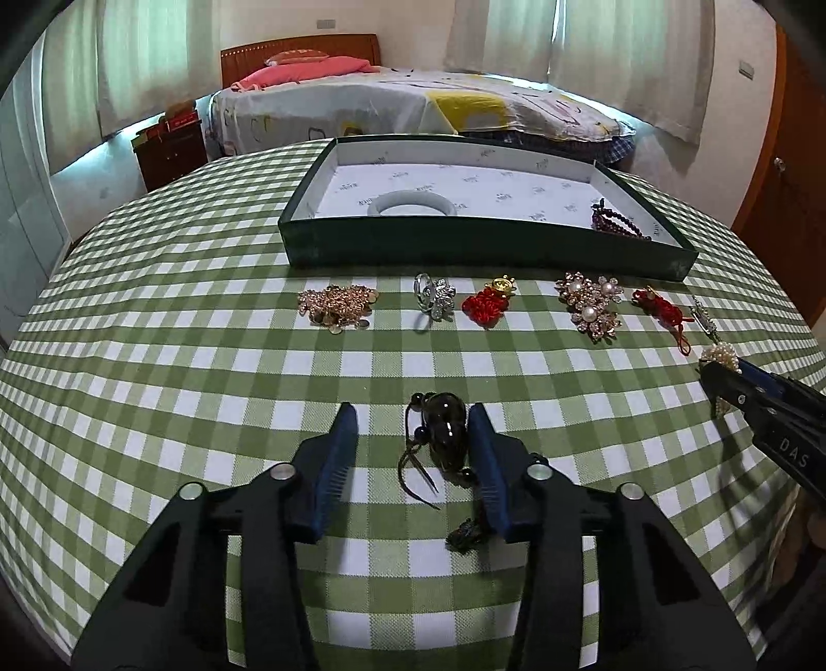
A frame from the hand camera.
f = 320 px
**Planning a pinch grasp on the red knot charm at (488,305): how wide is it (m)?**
0.018 m wide.

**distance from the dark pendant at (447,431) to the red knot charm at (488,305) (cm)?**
The distance is about 7.8 cm.

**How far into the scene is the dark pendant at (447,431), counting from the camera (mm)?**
About 115 mm from the camera.

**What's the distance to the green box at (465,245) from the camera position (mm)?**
Its depth is about 187 mm.

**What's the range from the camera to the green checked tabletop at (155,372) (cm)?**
Roughly 13.5 cm from the viewpoint.

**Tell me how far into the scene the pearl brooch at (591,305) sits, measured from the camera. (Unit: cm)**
About 16.6 cm from the camera.

